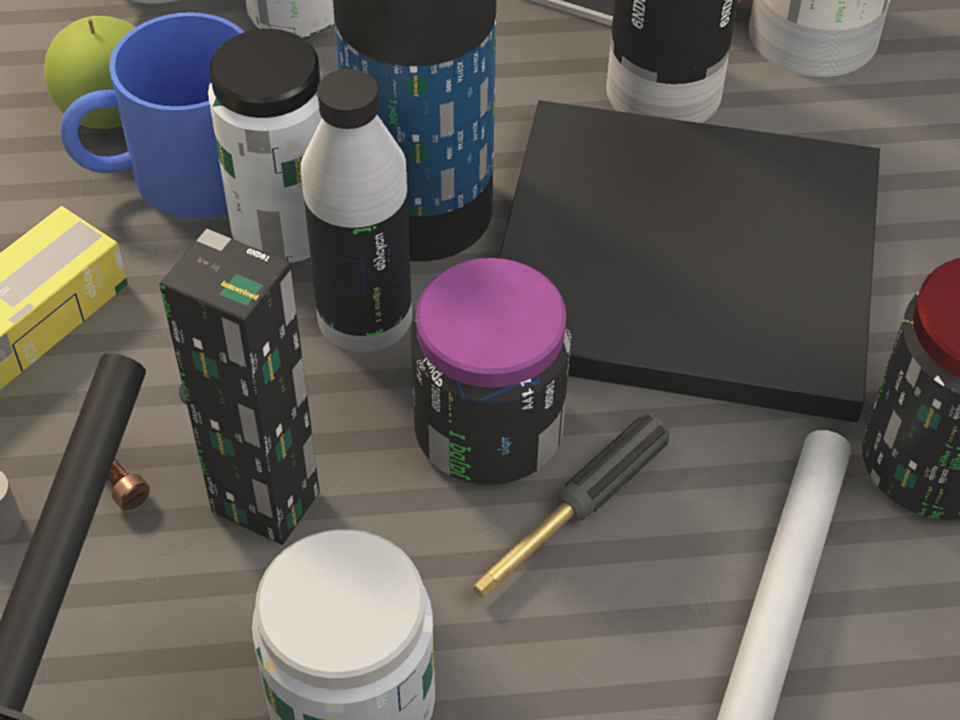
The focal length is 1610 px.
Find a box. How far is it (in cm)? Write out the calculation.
Location: (703, 255)
Edges: (505, 234), (871, 285)
Size in pixels = √((871 - 505)² + (285 - 234)²) = 370 px
Physical size ≈ 21.5 cm
Distance from the camera = focal length × physical size / size in pixels = 1610 × 21.5 / 370 = 93.6 cm
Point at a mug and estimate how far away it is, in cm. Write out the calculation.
Location: (158, 133)
Edges: (142, 195), (157, 18)
Size in pixels = √((157 - 142)² + (195 - 18)²) = 178 px
Physical size ≈ 10.7 cm
Distance from the camera = focal length × physical size / size in pixels = 1610 × 10.7 / 178 = 96.8 cm
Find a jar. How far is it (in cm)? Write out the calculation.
Location: (344, 631)
Edges: (252, 624), (432, 624)
Size in pixels = 432 - 252 = 180 px
Physical size ≈ 8.1 cm
Distance from the camera = focal length × physical size / size in pixels = 1610 × 8.1 / 180 = 72.5 cm
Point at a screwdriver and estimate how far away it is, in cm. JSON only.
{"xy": [587, 491], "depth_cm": 84.6}
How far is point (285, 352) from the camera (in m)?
0.75
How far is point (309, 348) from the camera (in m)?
0.93
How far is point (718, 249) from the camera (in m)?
0.95
